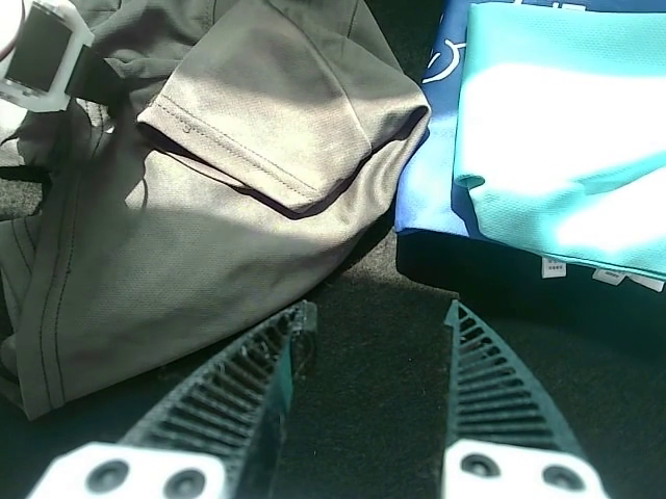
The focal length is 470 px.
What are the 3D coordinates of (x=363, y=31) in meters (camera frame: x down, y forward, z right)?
(-0.132, 0.295, 0.022)

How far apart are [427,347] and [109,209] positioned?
207mm

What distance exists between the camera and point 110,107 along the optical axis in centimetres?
28.5

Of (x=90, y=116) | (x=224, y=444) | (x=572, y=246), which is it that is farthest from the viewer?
(x=90, y=116)

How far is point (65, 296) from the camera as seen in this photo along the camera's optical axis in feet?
0.862

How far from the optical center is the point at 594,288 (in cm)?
29.5

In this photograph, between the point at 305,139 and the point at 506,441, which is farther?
the point at 305,139

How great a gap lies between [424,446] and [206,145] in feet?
0.702

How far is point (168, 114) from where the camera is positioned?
0.255 m

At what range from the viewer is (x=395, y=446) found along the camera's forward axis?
27.9 centimetres

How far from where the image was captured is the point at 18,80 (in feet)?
0.636

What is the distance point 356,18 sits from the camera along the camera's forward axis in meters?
0.294

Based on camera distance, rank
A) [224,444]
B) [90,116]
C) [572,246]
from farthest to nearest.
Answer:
[90,116] > [572,246] > [224,444]

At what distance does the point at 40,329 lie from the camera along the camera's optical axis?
256 millimetres

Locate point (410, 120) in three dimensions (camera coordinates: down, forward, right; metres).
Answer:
(-0.067, 0.259, 0.045)

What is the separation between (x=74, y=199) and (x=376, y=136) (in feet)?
0.586

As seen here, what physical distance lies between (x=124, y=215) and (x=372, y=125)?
0.505 ft

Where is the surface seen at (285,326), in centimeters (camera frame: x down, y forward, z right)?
(2.2, 12.6, -1.1)

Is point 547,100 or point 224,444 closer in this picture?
point 224,444

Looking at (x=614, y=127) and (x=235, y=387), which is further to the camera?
(x=614, y=127)

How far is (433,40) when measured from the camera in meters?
0.313

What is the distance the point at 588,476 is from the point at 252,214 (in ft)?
0.760

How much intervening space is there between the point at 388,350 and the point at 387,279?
44 mm
